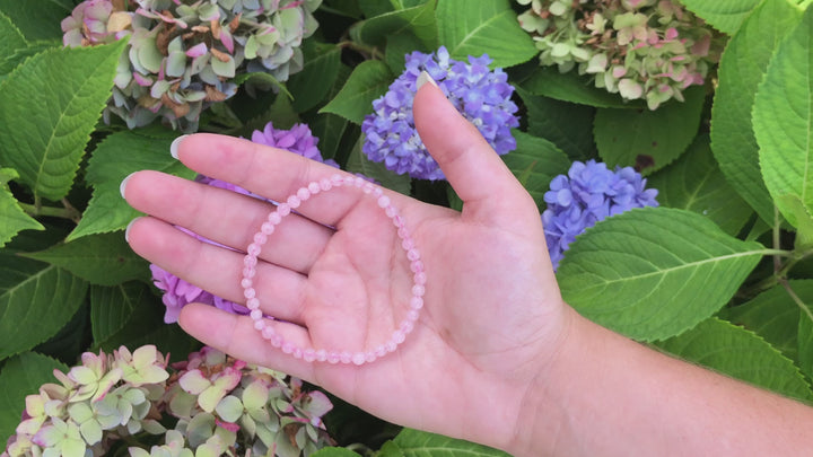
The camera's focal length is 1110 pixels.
[request] what is distance between the green leaf near <654, 271> and the pink beaded bracelet near <322, 352>
[reply] 148 mm.
[request] What depth does the camera see the pink beaded bracelet at?
[reply] 453 mm.
[request] Please report the distance between the lens and the hydrangea flower cluster near <195, 293>.
[reply] 465 mm.
[request] So how far is the spot at pixel <708, 236> from the hydrangea flower cluster near <195, 293>?
[reply] 222 mm.
[request] How far back from the lens is the green leaf near <654, 271>?
[reply] 479 mm.
[request] From the camera, how far is the large green leaf near <789, 123>?
[reply] 467 mm.
[request] How far away from the viewer does the spot at pixel <645, 222> sit?
[reply] 479 mm.
